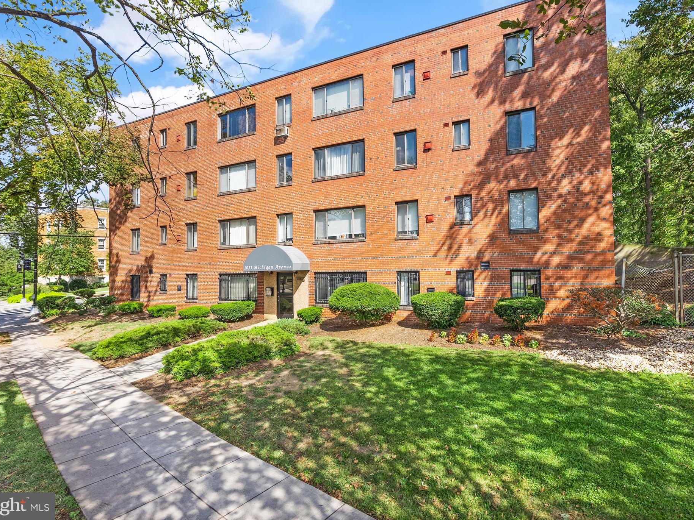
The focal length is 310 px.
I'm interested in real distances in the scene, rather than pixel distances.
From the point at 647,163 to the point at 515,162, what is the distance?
15802 mm

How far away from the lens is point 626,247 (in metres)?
17.4

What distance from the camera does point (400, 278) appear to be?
1392 cm

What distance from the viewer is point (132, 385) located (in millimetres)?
7826

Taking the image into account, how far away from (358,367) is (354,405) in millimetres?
2209

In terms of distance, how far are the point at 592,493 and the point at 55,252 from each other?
43046 mm

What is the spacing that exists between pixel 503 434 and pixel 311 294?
12.1 metres

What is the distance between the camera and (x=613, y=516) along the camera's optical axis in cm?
306

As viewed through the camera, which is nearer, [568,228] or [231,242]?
[568,228]

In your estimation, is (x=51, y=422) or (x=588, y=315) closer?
(x=51, y=422)

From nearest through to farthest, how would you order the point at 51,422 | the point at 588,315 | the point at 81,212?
the point at 51,422 → the point at 588,315 → the point at 81,212

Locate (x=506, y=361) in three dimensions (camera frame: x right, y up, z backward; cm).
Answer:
(411, -259, -764)

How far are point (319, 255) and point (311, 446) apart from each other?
11439 mm

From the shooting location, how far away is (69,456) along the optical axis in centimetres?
474

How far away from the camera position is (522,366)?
722cm

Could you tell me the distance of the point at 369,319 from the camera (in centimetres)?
1236

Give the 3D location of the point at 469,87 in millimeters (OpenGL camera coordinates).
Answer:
(5232, 7347, -12786)

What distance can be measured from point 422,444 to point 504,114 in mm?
12826

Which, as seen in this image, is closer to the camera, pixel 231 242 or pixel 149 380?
pixel 149 380

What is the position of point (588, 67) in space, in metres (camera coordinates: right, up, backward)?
(9.08, 7.23, -11.07)

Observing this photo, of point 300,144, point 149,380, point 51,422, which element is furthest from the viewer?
point 300,144

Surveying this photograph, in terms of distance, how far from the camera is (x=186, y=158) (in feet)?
65.1

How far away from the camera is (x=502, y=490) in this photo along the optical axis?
351 cm
